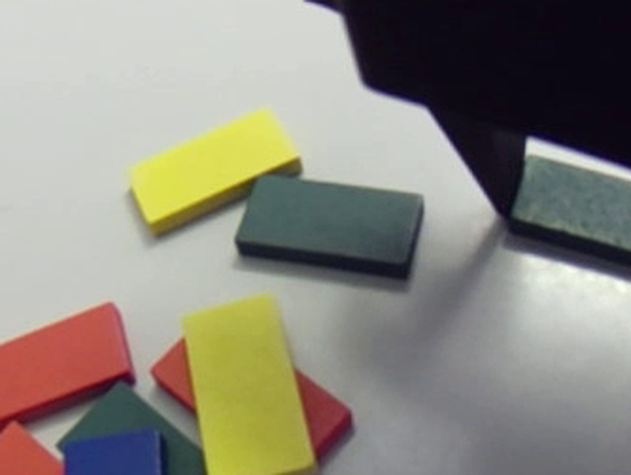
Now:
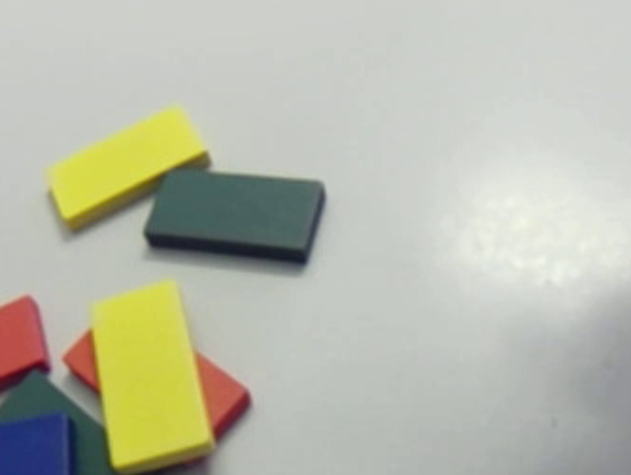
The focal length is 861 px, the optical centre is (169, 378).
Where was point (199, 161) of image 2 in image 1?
[291, 168]
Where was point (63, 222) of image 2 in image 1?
[146, 226]
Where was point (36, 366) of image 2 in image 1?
[121, 377]
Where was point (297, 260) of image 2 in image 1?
[397, 275]
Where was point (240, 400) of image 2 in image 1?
[342, 421]
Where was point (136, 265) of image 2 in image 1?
[227, 275]
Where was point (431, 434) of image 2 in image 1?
[536, 462]
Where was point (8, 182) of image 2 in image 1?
[79, 187]
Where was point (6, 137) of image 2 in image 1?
[80, 134]
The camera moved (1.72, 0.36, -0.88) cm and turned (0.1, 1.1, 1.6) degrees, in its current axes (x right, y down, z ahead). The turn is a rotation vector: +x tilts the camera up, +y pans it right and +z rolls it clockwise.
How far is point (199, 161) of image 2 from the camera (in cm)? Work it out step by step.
In image 1: (291, 168)
Lens distortion: small
Without the rotation = (291, 168) rotated by (-0.1, -1.1, -1.6) degrees = (268, 167)
Parallax in x = 268 - 199 = 69 px
Pixels from centre = 268 - 169 = 99 px
Depth = (focal length × move right - pixels from centre × move ahead) / parallax = (861 × 1.72 - 99 × (-0.88)) / 69 = (1480.92 - (-87.12)) / 69 = 1568.04 / 69 = 22.7 cm
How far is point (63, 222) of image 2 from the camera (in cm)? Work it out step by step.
In image 1: (146, 226)
Lens distortion: small
Without the rotation = (146, 226) rotated by (-0.1, -1.1, -1.6) degrees = (125, 228)
Parallax in x = 125 - 63 = 62 px
Pixels from centre = 125 - 169 = -44 px
Depth = (focal length × move right - pixels from centre × move ahead) / parallax = (861 × 1.72 - (-44) × (-0.88)) / 62 = (1480.92 - 38.72) / 62 = 1442.2 / 62 = 23.3 cm
